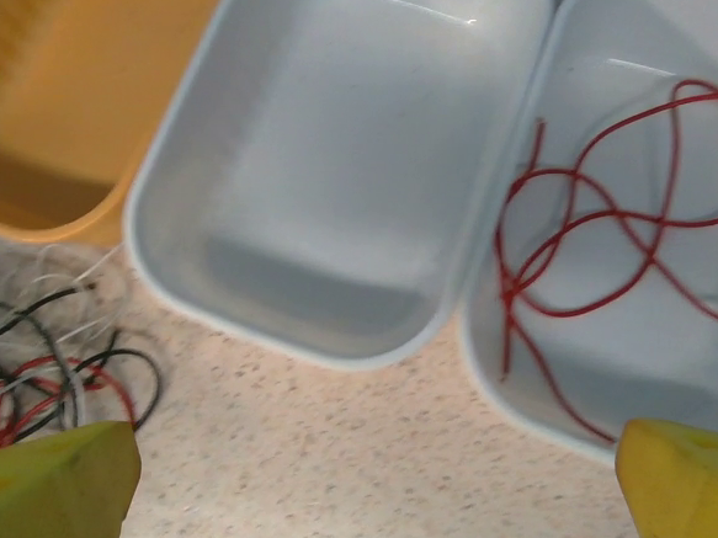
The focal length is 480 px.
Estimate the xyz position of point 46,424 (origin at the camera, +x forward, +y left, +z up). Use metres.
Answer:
(0.271, 0.175, -0.087)

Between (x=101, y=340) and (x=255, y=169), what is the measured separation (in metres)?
0.14

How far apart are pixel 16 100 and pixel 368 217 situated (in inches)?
9.66

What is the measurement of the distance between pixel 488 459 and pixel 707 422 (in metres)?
0.12

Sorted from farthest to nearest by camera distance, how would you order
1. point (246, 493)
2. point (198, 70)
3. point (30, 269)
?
point (30, 269) → point (246, 493) → point (198, 70)

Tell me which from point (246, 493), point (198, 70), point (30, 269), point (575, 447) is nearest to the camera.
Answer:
point (575, 447)

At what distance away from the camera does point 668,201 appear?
27.6 centimetres

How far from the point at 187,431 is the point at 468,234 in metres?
0.19

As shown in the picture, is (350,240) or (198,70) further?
(350,240)

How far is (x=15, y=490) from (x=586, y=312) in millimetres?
266

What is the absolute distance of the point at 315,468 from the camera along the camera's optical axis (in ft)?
0.87

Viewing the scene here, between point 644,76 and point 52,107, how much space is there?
377 mm

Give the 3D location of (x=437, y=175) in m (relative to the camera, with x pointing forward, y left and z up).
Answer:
(0.289, -0.047, 0.056)

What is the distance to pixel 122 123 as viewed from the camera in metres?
0.31

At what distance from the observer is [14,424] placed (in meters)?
0.28

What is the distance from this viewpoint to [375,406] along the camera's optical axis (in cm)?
27.0

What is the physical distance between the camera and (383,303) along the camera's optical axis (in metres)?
0.28

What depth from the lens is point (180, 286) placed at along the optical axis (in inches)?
9.39

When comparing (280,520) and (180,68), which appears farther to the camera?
(180,68)

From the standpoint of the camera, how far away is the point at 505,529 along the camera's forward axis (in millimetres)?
253

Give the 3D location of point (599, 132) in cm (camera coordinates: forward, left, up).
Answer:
(28.8, -14.6, 8.3)

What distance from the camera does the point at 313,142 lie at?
0.30 meters

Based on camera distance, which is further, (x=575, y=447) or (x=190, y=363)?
(x=190, y=363)
